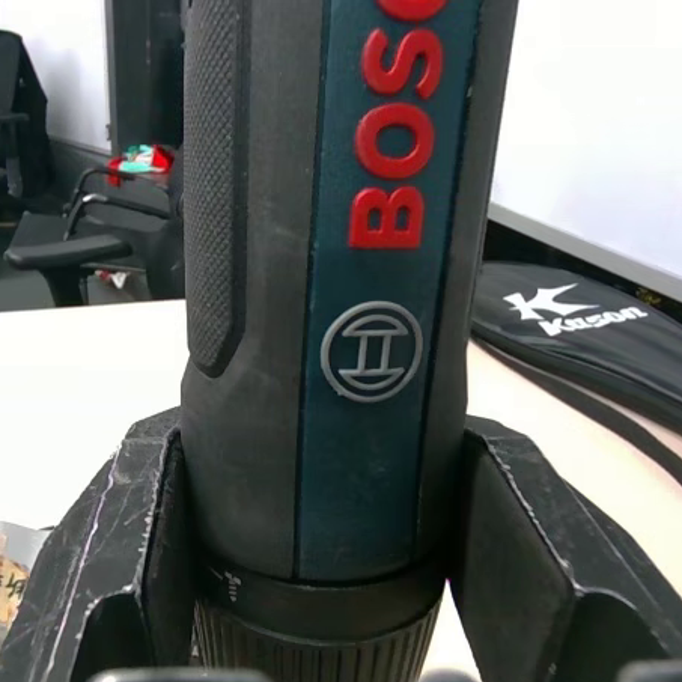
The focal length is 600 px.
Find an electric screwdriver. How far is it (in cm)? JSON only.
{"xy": [342, 119], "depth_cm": 5.7}
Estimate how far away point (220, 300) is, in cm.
6.5
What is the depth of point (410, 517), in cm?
7.3
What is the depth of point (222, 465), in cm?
7.1
